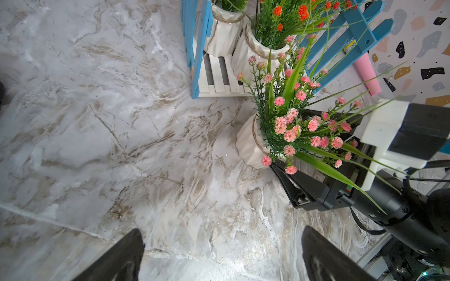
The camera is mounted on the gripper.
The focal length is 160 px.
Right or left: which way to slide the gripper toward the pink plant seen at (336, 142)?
right
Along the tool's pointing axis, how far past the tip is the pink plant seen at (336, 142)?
9.2 cm
